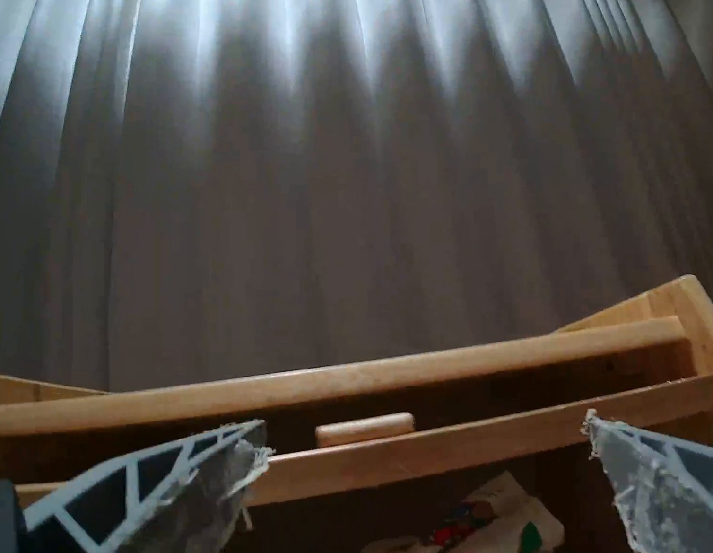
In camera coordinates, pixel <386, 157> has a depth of 1246 millimetres.
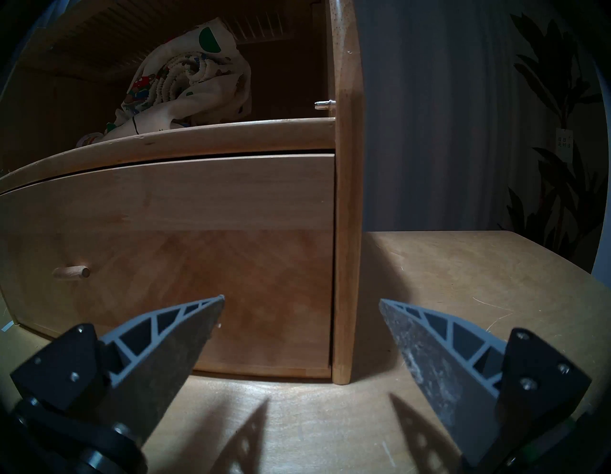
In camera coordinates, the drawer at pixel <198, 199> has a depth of 121 millimetres.
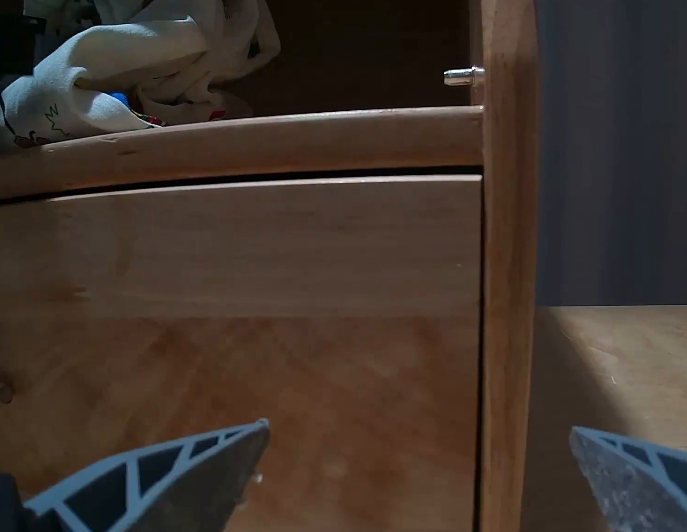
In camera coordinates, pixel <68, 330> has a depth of 148 millimetres.
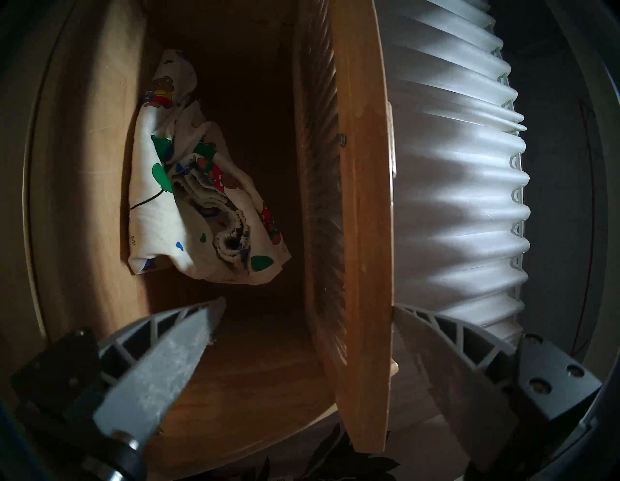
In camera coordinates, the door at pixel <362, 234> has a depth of 104 millimetres.
